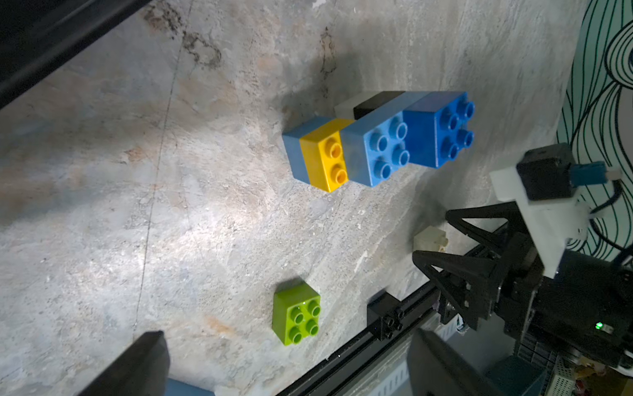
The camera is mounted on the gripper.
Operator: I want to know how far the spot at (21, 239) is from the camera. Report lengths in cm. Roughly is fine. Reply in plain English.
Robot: The camera is separated from the spot at (21, 239) by 11 cm.
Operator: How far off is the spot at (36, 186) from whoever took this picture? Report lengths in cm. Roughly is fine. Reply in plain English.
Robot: Along the camera's viewing axis, the spot at (36, 186) is 11 cm out.
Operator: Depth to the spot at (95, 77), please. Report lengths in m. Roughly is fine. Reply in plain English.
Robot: The distance from the camera to the spot at (95, 77) is 0.11 m.
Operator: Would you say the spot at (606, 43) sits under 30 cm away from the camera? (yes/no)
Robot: No
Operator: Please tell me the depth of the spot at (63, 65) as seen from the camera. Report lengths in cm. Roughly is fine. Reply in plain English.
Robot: In camera coordinates, the spot at (63, 65) has a depth of 11 cm.
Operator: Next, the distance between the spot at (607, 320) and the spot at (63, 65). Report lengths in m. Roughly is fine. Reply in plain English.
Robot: Between the spot at (607, 320) and the spot at (63, 65), the distance is 0.38 m.
